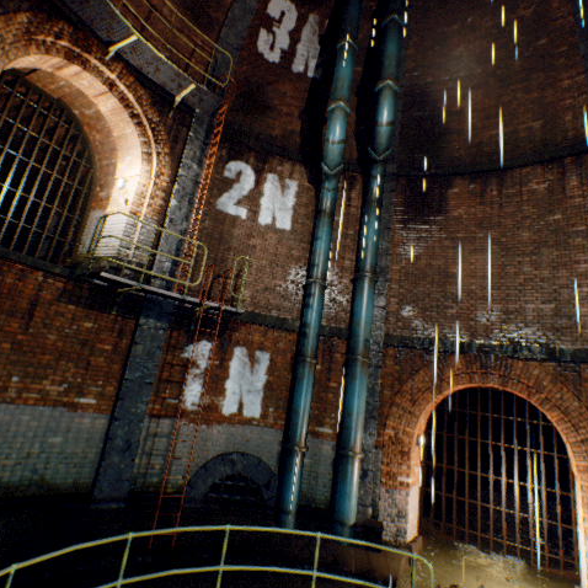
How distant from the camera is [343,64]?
31.1ft

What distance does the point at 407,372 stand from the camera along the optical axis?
10.2 m

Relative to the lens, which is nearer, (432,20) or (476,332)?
(476,332)

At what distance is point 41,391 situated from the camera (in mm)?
7598

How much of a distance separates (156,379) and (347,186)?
7427mm

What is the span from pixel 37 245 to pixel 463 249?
11.1 metres

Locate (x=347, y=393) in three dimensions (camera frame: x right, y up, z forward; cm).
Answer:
(129, -234, 982)

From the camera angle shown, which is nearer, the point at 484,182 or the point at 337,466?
the point at 337,466

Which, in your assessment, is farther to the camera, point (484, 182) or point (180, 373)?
point (484, 182)

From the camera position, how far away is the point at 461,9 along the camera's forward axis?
10.8 m

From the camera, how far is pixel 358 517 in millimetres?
9525

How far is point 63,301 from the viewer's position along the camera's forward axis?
786 centimetres

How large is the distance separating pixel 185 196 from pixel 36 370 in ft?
16.1

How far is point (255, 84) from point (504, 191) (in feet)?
25.2

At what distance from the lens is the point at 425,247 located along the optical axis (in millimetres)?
10868

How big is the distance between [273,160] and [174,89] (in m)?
3.30

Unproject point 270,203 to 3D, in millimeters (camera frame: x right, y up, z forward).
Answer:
(-687, 2616, 11047)

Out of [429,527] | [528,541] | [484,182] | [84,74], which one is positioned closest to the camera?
[84,74]

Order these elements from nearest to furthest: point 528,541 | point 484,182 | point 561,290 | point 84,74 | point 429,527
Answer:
1. point 84,74
2. point 561,290
3. point 484,182
4. point 429,527
5. point 528,541

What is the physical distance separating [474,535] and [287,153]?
13.0 metres

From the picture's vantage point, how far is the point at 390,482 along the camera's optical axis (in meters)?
9.65

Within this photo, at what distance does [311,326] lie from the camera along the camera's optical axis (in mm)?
10071

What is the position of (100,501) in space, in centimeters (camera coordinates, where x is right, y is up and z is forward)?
(-382, -403, 816)
